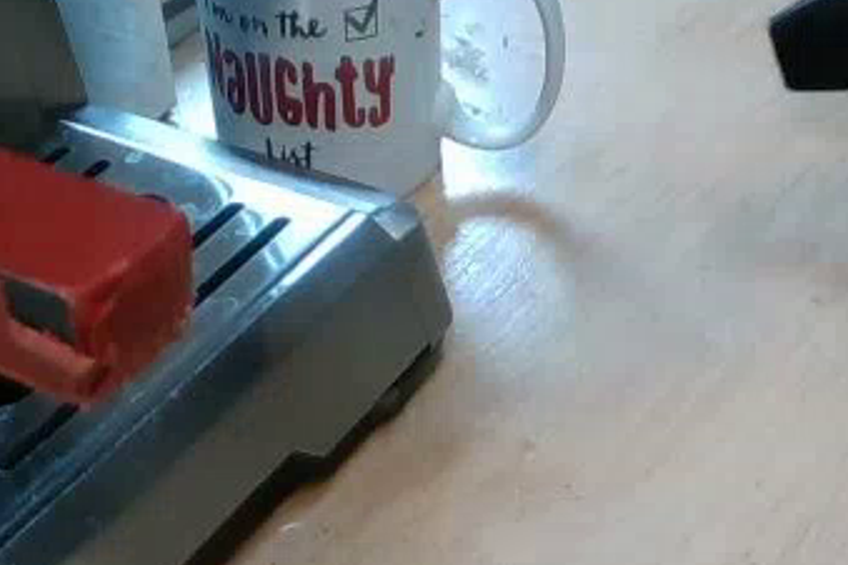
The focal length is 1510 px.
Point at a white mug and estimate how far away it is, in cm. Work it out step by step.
Position in the image: (328, 13)
Edge pixels: (206, 38), (557, 6)
Size in pixels = √((557 - 206)² + (38 - 6)²) = 352 px
Physical size ≈ 11.6 cm
Depth = focal length · physical size / size in pixels = 1510 · 11.6 / 352 = 49.8 cm
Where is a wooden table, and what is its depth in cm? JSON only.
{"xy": [741, 513], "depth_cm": 40.7}
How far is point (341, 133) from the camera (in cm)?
50.4
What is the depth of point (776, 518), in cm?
40.6
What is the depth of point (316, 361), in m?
0.395
